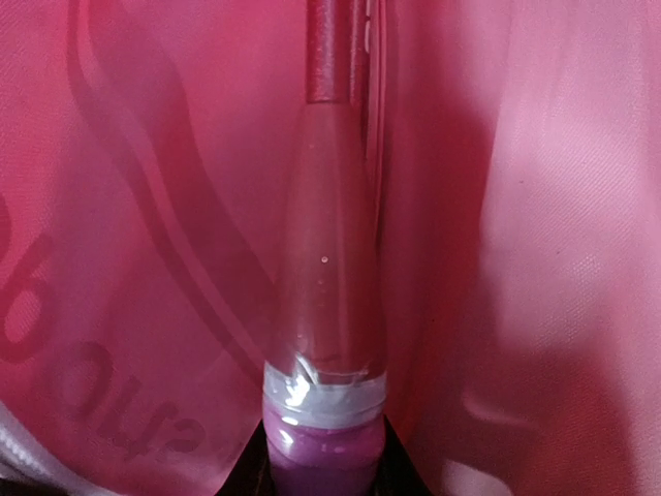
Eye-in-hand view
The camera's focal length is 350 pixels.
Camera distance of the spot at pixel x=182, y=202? Close to 10.5 cm.
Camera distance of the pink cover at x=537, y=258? Close to 8.2 cm.
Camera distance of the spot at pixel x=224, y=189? Close to 10.4 cm.
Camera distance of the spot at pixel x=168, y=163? Close to 10.4 cm.
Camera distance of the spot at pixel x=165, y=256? Close to 10.5 cm.
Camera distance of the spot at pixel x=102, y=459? Close to 9.7 cm.
